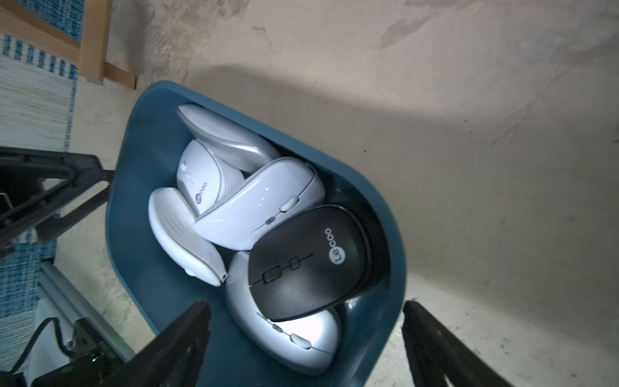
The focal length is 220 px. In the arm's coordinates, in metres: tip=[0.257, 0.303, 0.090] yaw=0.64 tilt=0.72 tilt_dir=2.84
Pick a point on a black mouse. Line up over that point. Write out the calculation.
Black mouse: at (311, 261)
Where the gripper would land: (332, 293)
Offset right in the image ≈ -0.012 m
Offset up in the image ≈ 0.015 m
Image right, in the arm's axes = (cos(yaw), sin(yaw)) = (cos(0.64), sin(0.64)) = (0.802, 0.597)
Image up, in the arm's axes = (-sin(yaw), cos(yaw)) = (-0.597, 0.802)
Move = offset right * image right + offset up * image up = -0.012 * (0.802, 0.597) + 0.015 * (-0.597, 0.802) = (-0.019, 0.005) m
Target = tip + move = (0.257, 0.303) + (-0.019, 0.005) = (0.238, 0.308) m
Length of the move = sqrt((-0.019)^2 + 0.005^2) = 0.01965 m
Lined up to begin with (within 0.02 m)? 0.01965 < 0.02, so yes
